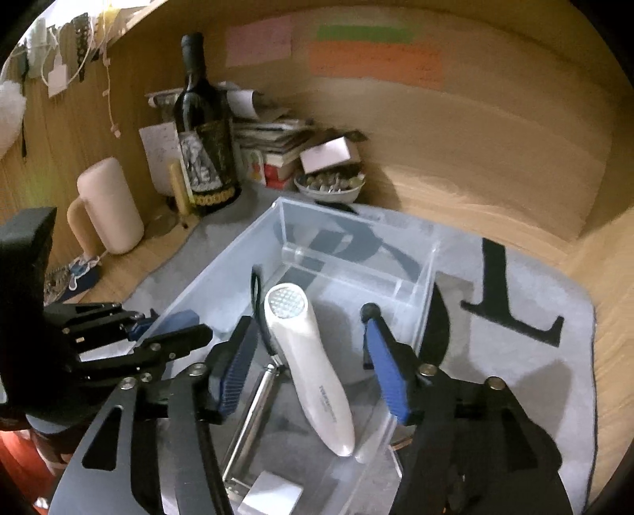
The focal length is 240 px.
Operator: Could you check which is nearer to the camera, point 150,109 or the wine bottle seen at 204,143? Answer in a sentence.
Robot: Weighing point 150,109 against the wine bottle seen at 204,143 for camera distance, the nearer is the wine bottle seen at 204,143.
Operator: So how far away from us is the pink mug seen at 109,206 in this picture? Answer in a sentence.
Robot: Looking through the camera, the pink mug seen at 109,206 is about 0.268 m away.
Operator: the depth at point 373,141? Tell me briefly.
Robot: Point 373,141 sits 0.346 m from the camera.
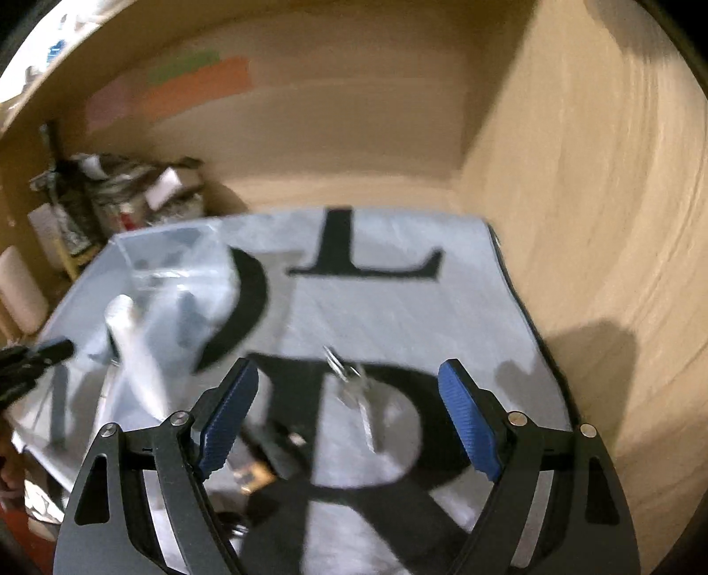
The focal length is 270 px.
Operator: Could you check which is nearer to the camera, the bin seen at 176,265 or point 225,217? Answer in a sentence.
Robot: Weighing the bin seen at 176,265 against point 225,217 for camera distance, the nearer is the bin seen at 176,265.
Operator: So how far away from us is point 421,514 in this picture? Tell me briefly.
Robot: Looking through the camera, point 421,514 is about 0.118 m away.
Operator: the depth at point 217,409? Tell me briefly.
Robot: Point 217,409 sits 0.073 m from the camera.
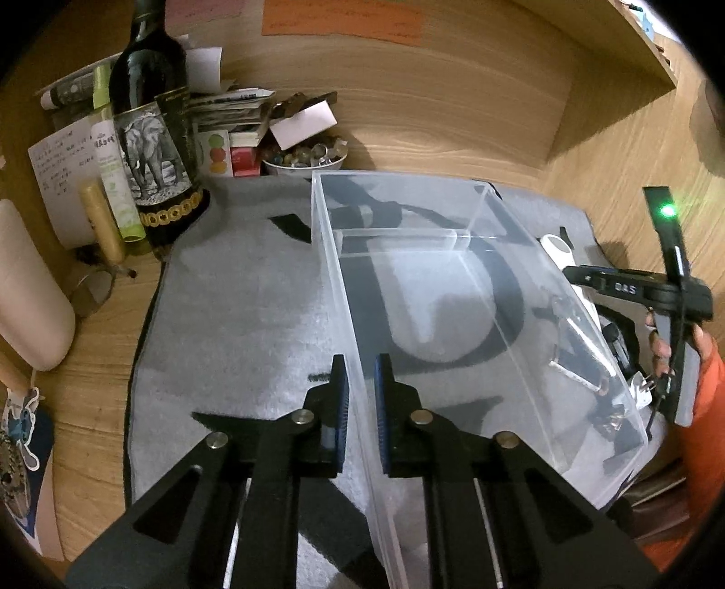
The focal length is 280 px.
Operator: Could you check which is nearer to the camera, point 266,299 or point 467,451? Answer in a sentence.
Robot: Weighing point 266,299 against point 467,451 for camera distance, the nearer is point 467,451.
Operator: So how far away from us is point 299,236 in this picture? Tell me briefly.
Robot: Looking through the camera, point 299,236 is about 0.258 m away.
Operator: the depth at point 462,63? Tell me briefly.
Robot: Point 462,63 sits 0.286 m from the camera.
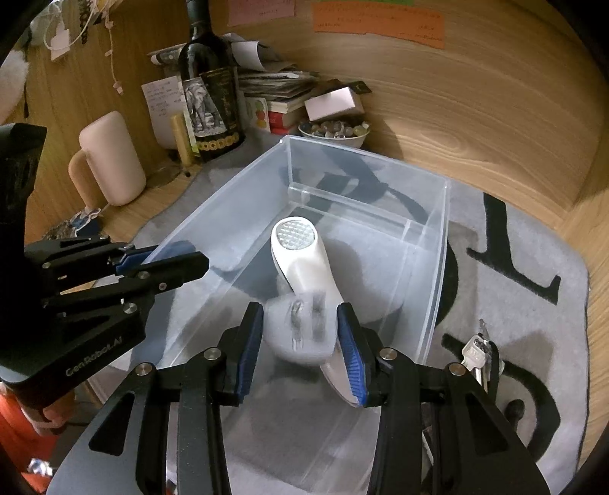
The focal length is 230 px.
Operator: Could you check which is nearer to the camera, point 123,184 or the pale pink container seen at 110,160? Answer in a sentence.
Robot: Weighing point 123,184 against the pale pink container seen at 110,160 for camera distance, the nearer is the pale pink container seen at 110,160.
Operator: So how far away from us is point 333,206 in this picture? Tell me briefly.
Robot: Looking through the camera, point 333,206 is about 0.249 m away.
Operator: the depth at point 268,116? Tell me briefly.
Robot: Point 268,116 sits 0.304 m from the camera.
